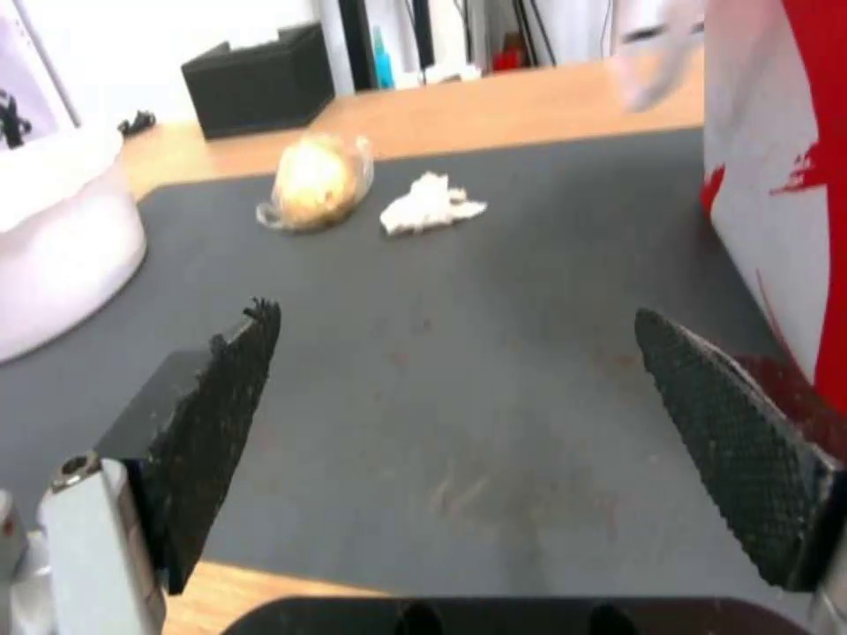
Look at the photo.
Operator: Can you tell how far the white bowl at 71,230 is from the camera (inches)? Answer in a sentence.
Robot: The white bowl at 71,230 lies at roughly 14.7 in from the camera.
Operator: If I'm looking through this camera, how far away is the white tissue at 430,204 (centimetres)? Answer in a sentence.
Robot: The white tissue at 430,204 is at a depth of 39.3 cm.
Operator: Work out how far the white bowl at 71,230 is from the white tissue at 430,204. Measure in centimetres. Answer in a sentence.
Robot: Between the white bowl at 71,230 and the white tissue at 430,204, the distance is 31.8 cm.
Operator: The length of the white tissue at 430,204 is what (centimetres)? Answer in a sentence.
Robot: The maximum extent of the white tissue at 430,204 is roughly 8.3 cm.
